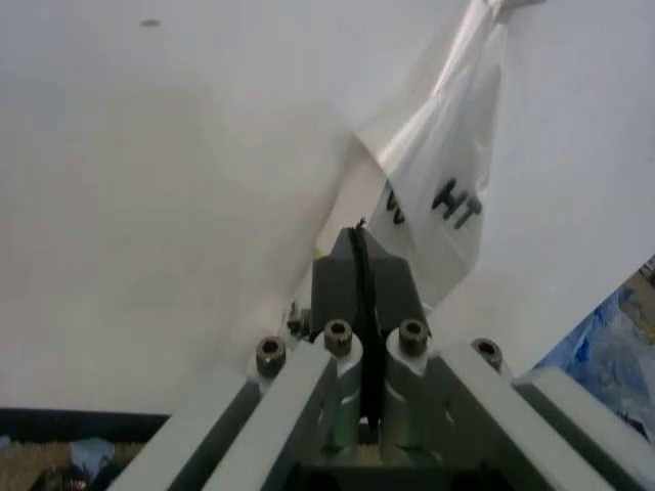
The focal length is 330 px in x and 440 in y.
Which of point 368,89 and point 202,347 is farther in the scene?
point 202,347

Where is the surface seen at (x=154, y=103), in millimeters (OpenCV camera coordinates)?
(-130, -82, 247)

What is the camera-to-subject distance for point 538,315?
56.7 centimetres

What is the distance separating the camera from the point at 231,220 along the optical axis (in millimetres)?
319

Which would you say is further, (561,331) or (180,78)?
(561,331)

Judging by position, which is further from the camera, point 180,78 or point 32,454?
point 32,454

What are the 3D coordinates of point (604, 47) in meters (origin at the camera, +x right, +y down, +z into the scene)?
(0.262, -0.142, 0.311)

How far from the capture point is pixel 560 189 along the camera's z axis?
0.405 m

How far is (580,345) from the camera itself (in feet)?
2.803

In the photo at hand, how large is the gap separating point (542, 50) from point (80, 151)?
1.304 ft

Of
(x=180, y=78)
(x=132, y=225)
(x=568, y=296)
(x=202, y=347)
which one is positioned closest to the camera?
(x=180, y=78)

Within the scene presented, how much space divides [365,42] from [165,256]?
0.237m

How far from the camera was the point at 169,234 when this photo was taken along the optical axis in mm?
311

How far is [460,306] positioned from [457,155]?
224 mm

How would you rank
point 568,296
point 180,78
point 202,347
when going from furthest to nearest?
point 568,296, point 202,347, point 180,78

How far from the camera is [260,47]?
0.244 metres

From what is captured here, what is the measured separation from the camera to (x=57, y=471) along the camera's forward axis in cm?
41.4

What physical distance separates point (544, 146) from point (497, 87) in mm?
110

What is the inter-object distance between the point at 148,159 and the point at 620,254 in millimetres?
664

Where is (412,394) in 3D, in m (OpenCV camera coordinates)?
(0.022, 0.028, 0.083)

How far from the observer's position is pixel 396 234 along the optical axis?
0.333 meters

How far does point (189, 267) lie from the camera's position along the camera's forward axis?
13.28 inches

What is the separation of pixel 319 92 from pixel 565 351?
0.896m
